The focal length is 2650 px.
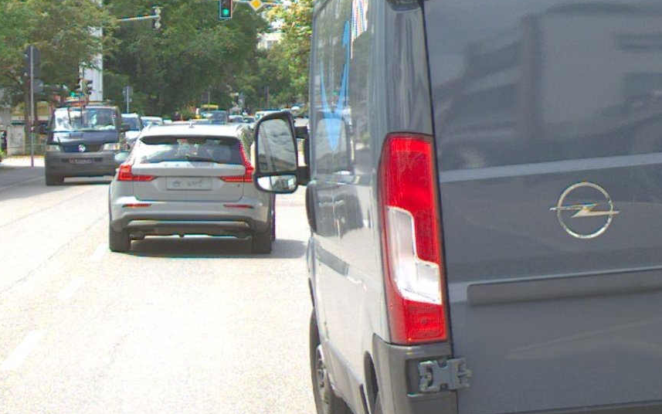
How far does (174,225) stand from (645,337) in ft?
71.5

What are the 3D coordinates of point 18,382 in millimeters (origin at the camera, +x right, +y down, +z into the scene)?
(-1887, 1056, 15937)

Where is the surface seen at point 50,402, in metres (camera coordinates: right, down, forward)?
(-1.59, 1.10, 14.98)

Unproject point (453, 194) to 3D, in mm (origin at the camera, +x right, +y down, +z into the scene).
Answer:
(347, -37, 7518)

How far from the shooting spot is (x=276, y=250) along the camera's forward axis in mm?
29906

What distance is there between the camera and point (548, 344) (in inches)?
295

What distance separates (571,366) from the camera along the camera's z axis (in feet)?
24.8

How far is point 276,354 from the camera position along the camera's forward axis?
17.8m

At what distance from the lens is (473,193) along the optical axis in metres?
7.45

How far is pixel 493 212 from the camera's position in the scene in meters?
7.49

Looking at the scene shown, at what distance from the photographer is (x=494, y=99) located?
746cm

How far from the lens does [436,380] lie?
7.44 metres

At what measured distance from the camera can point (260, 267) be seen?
27809mm

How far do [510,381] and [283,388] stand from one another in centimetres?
811
